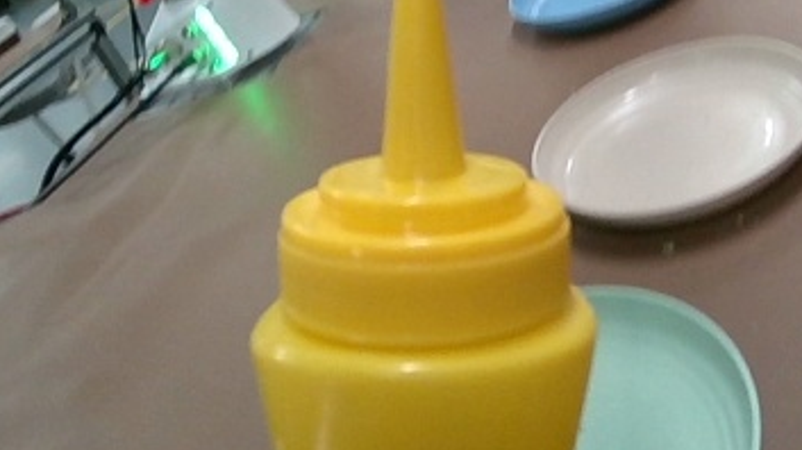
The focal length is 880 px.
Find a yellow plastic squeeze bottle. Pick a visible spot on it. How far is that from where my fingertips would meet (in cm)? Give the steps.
Where the fingertips would meet: pixel (452, 428), depth ≈ 16.4 cm
Yellow plastic squeeze bottle: pixel (425, 342), depth ≈ 9.1 cm
Ahead = object depth - fingertip depth = 9.1 - 16.4 = -7.3 cm
Right of the fingertips ≈ 0.2 cm
Down from the fingertips ≈ -3.5 cm
Straight-line distance = √(ahead² + right² + down²) = √((-7.3)² + 0.2² + (-3.5)²) = 8.1 cm
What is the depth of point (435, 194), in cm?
9.7
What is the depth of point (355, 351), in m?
0.09
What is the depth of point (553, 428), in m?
0.10
